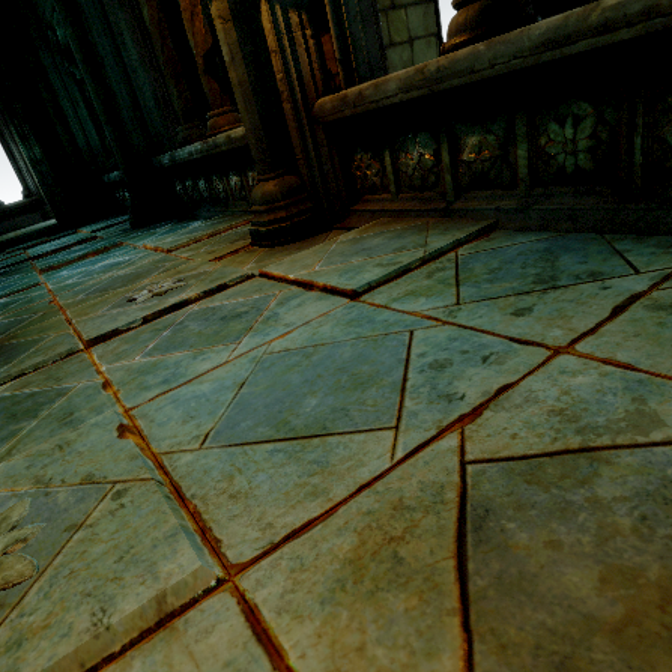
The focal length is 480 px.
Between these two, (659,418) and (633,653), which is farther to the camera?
(659,418)

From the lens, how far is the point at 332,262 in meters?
2.50

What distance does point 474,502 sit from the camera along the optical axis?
0.91 meters

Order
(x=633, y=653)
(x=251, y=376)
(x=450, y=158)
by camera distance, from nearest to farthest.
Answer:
1. (x=633, y=653)
2. (x=251, y=376)
3. (x=450, y=158)

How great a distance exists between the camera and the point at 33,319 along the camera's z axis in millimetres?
3181

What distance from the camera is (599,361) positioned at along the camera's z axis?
124cm

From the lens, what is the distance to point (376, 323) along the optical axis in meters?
1.76

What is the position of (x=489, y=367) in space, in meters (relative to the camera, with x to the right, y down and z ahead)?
(0.41, 0.09, 1.32)

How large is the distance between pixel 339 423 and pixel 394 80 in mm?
2034

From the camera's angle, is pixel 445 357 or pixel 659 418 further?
pixel 445 357

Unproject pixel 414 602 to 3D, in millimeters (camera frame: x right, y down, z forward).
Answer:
(121, 421, 746)

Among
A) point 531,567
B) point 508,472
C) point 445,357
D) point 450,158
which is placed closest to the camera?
point 531,567

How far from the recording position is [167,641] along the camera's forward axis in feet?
2.51

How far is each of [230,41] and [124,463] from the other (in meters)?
2.86

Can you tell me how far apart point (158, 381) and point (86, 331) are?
97 centimetres

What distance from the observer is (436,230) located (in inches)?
101

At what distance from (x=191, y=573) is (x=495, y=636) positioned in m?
0.51

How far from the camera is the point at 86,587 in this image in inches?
33.6

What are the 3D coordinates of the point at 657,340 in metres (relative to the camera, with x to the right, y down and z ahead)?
(0.79, 0.02, 1.26)

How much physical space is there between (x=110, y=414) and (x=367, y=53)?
255cm

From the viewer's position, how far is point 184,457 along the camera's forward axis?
125 cm

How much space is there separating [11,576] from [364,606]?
73 centimetres

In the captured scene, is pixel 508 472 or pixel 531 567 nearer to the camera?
pixel 531 567
